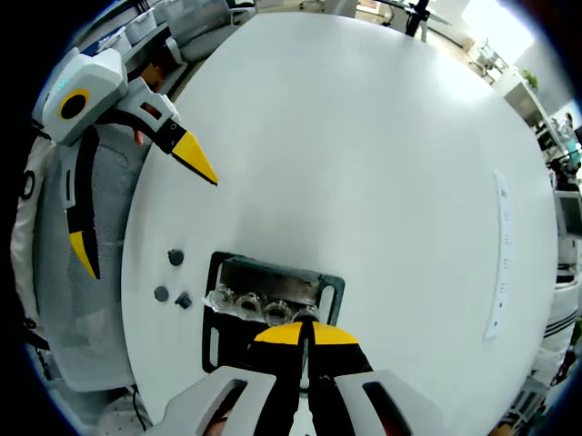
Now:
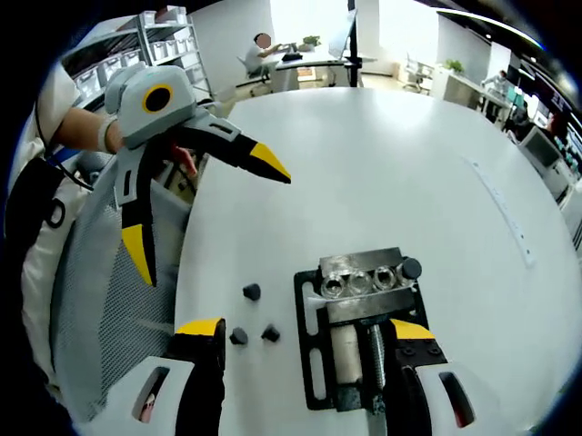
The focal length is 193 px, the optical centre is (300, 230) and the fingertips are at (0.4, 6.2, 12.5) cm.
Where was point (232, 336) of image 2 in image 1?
[155, 292]
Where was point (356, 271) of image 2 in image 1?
[249, 293]
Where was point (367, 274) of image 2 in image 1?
[259, 304]
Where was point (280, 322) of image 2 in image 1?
[193, 292]
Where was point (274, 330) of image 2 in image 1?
[186, 299]
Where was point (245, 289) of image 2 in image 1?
[171, 253]
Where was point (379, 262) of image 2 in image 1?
[283, 293]
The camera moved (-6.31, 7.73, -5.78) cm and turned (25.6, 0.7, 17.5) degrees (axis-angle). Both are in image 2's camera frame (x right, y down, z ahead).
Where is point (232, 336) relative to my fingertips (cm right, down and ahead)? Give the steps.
Same point in image 1: (155, 292)
Lens distortion: too large to triangulate
Depth by eye: about 16.8 cm
Right of the camera: about -7.0 cm
Down from the camera: about 10.9 cm
From the fingertips = (right, down, depth) - fingertips = (-7.0, 10.9, 16.8) - (0.4, 6.2, 12.5) = (-7.4, 4.7, 4.3) cm
Between the fingers? no
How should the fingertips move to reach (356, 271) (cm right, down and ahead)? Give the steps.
Same point in image 1: (249, 293)
Lens distortion: small
Corrected for the turn = (249, 293) rotated by (-25.6, -0.7, -17.5) degrees = (274, 433)
Disparity in y = 433 - 271 = 162 px
Pixels from centre = 433 - 230 = 203 px
Depth = (focal length * move down - pixels from centre * move ahead) / disparity = (193 * 7.73 - 203 * (-5.78)) / 162 = (1491.89 - (-1173.34)) / 162 = 2665.23 / 162 = 16.5 cm
Right of the camera: about 4.9 cm
Down from the camera: about 3.6 cm
From the fingertips = (right, down, depth) - fingertips = (4.9, 3.6, 16.5) - (0.4, 6.2, 12.5) = (4.5, -2.6, 4.0) cm
Between the fingers? no
